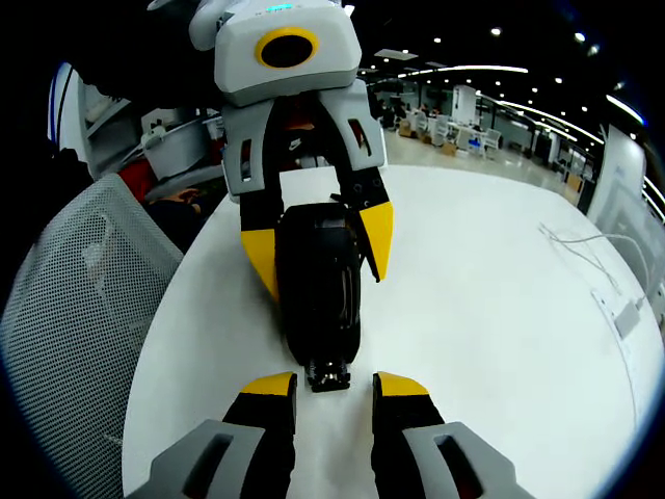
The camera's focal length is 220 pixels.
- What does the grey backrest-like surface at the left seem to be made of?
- Woven mesh.
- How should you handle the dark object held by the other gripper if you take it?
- Grip it gently but firmly before the other gripper releases it.
- I need the depth offset of pixel <405, 218> relative to pixel <480, 256>, please. In m, please. Reply in plain English.
- Just about 0.060 metres.
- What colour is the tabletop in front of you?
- The tabletop is white.
- Which is the far one, pixel <324, 453> or pixel <496, 269>? Reply in plain English.
- Pixel <496, 269> is the more distant one.
- Checking: how far is the tape measure at <322, 280> from my camera right now? In m, please. Reply in plain English.
- Roughly 0.105 metres.
